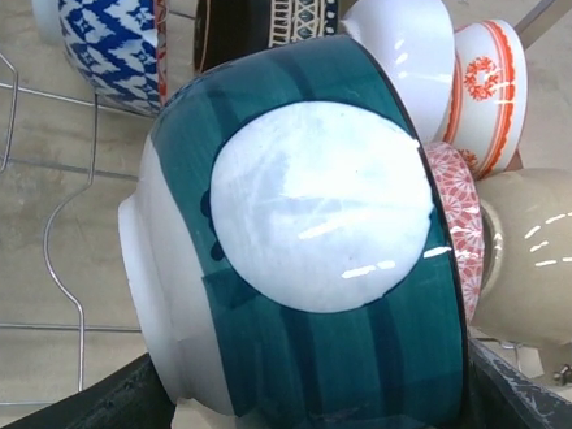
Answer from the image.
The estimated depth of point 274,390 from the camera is 10.3 cm.
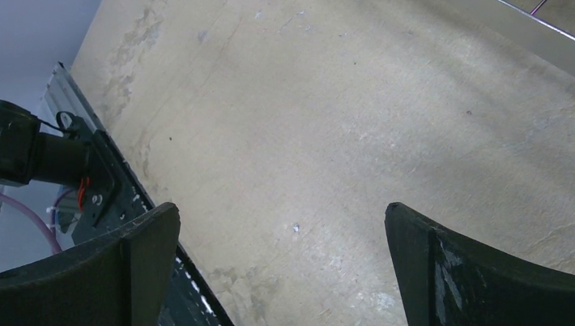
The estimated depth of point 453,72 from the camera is 21.8 cm.
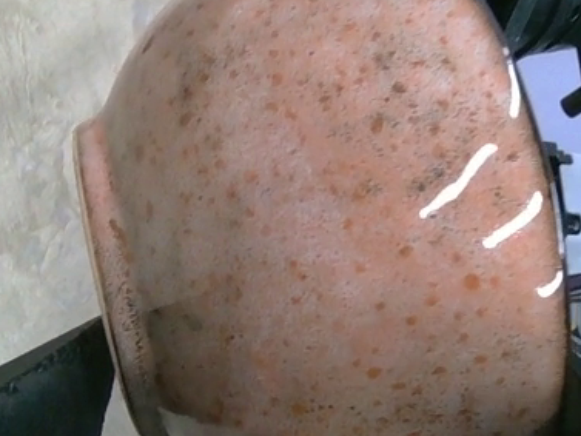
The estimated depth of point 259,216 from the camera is 9.3 cm.
